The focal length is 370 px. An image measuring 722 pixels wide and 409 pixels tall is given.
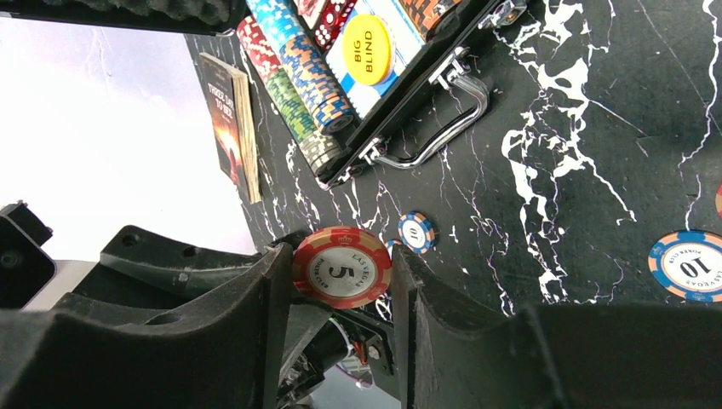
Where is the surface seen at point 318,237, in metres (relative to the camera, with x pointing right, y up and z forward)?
(-0.016, -0.011, 0.136)

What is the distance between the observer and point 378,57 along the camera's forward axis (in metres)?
0.262

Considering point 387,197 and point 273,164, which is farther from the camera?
point 273,164

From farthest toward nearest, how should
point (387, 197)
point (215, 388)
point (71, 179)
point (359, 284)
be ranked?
1. point (71, 179)
2. point (387, 197)
3. point (359, 284)
4. point (215, 388)

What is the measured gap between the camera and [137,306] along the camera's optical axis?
16.5 cm

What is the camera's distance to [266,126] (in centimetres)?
51.7

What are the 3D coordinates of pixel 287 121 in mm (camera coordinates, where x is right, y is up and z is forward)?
(-74, 87, 369)

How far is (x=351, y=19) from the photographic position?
280 mm

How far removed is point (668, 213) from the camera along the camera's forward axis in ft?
0.639

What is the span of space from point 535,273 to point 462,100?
13.8 cm

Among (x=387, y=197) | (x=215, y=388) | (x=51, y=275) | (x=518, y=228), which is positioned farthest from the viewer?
(x=387, y=197)

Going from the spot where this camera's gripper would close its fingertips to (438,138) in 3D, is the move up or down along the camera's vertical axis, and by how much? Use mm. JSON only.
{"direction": "up", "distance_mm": 71}

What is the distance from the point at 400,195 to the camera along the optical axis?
35.4 cm

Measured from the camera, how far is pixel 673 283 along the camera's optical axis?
0.664ft

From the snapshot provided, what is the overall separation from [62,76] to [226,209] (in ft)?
1.078

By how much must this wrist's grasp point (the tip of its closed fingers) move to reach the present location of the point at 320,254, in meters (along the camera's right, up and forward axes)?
(-0.007, 0.001, -0.012)

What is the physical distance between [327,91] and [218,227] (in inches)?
19.61

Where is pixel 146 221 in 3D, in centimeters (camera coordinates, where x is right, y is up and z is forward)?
(-38.2, -2.3, 65.3)

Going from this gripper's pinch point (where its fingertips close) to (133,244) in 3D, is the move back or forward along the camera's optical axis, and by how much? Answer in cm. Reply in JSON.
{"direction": "forward", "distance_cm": 3.5}

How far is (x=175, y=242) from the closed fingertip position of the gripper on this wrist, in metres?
0.096

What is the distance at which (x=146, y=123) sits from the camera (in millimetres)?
638

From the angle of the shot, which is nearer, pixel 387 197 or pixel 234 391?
pixel 234 391

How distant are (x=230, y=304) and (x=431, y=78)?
201 mm

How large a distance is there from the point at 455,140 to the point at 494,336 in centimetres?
26.1

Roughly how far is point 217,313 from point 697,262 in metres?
0.235

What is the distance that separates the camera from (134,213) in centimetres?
64.0

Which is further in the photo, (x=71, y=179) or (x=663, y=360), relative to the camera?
(x=71, y=179)
